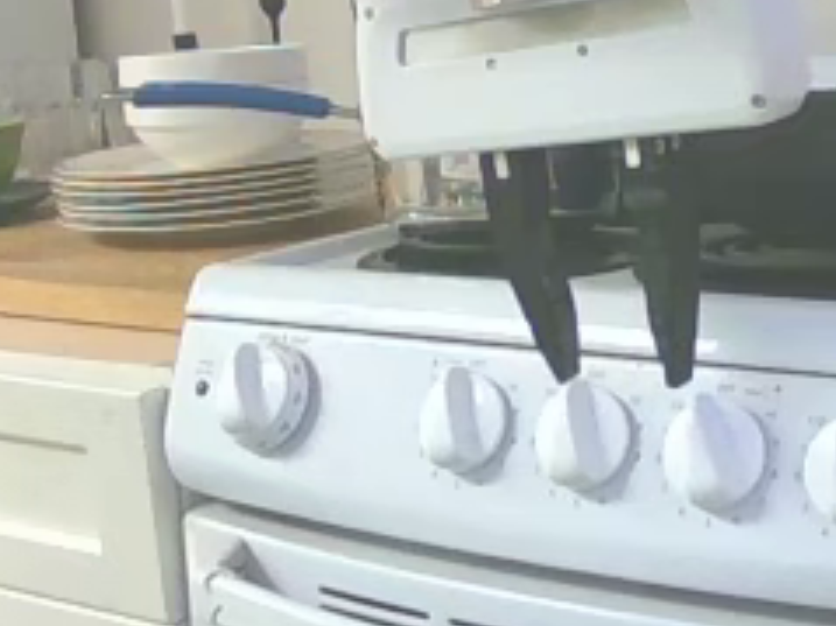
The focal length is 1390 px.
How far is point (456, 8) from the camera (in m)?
0.557
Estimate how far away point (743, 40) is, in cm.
48.5
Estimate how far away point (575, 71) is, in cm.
53.1
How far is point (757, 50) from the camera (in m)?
0.484
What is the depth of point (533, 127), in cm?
54.7
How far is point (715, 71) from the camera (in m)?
0.497
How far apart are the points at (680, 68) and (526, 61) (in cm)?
7.0
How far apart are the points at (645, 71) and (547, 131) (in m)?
0.053
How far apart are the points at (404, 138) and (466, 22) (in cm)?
6.1
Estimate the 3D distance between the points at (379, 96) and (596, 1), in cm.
11.9
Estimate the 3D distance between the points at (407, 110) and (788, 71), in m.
0.172
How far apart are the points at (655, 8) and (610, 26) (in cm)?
2.1
